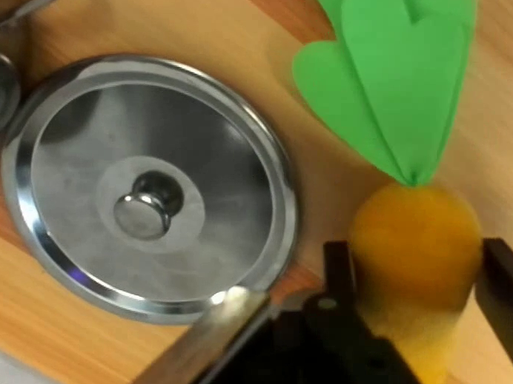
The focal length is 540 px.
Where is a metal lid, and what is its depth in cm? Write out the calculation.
Position in the image: (149, 188)
Edge pixels: (25, 239), (271, 133)
Size in the image = √((271 - 25)² + (239 - 133)²) = 268 px
Real size ≈ 9.5 cm
Distance = focal length · real size / size in the image = 540 · 9.5 / 268 = 19.1 cm
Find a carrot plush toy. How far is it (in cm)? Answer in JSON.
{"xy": [379, 77], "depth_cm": 15.9}
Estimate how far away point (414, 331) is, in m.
0.16
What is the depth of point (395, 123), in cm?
16.2
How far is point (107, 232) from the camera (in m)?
0.19
